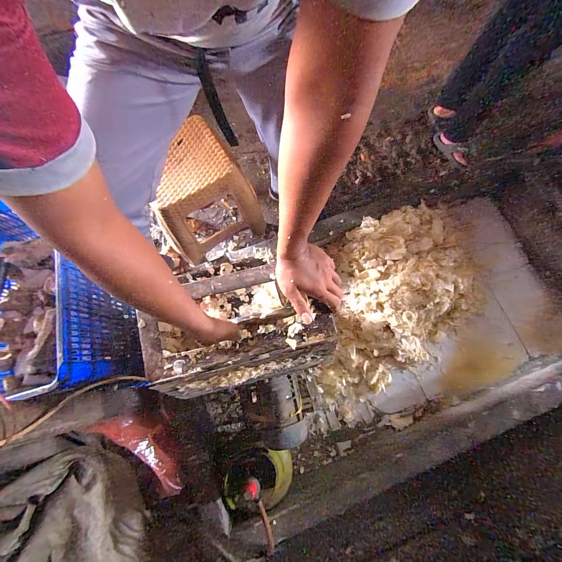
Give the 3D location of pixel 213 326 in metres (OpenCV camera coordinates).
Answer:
(-0.123, 0.083, 0.496)

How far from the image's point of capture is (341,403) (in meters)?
1.17

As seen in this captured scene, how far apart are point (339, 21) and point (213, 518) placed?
4.132 feet

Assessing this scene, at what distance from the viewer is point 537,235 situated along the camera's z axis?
4.452 feet

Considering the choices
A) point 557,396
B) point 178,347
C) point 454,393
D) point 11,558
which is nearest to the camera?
point 178,347

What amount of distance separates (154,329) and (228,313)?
0.618 ft

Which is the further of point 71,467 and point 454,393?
point 454,393

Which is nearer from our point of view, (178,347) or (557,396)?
(178,347)

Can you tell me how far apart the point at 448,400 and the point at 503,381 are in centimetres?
24.2

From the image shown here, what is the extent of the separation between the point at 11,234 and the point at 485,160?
2184mm

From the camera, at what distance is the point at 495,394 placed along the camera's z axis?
1.19 metres

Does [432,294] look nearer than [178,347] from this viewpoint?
No

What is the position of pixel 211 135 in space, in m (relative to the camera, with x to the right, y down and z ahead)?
(-0.230, -0.483, 0.904)

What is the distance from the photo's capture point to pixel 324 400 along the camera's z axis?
3.834 ft

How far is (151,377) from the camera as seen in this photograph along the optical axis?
0.48 m

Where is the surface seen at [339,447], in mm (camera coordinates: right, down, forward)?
(243, 693, 1128)

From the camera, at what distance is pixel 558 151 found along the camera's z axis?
1.41 metres

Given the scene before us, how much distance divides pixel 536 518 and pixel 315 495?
817mm

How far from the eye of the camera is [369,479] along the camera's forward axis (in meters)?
1.11

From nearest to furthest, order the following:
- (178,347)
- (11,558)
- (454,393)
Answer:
(178,347), (11,558), (454,393)

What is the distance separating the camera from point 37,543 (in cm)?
79.0

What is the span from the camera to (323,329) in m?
0.49

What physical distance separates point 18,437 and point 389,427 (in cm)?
120.1
